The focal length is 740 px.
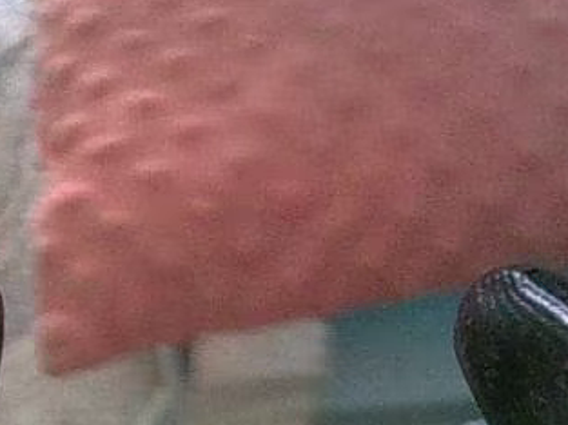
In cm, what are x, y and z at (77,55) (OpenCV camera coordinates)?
(-7.2, -5.5, 25.3)

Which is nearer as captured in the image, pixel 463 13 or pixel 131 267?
pixel 131 267

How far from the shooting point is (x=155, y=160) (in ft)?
0.754

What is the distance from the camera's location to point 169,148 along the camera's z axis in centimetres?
23.2

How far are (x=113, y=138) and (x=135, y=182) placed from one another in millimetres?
18

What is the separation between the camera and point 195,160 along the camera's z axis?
23.1cm

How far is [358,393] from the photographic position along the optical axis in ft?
0.866

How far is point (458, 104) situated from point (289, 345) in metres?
0.095

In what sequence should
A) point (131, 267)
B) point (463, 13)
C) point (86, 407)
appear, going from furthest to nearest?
point (86, 407)
point (463, 13)
point (131, 267)

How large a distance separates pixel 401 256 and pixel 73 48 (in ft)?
0.435

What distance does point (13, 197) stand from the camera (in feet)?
2.070

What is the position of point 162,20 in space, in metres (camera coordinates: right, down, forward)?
(-0.042, -0.066, 0.252)

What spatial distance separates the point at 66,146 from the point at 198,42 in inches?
2.21

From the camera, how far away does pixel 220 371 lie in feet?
0.794

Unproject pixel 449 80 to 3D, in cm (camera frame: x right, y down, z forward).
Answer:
(5.2, -4.2, 24.8)

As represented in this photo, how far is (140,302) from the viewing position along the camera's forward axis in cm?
22.2

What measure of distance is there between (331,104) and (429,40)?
4.0 centimetres

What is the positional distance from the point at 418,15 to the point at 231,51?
63mm

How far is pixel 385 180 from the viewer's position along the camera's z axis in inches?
9.40

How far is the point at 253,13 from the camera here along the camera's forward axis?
0.831 ft

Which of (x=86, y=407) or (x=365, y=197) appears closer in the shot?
(x=365, y=197)

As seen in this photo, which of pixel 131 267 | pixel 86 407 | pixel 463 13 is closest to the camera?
pixel 131 267
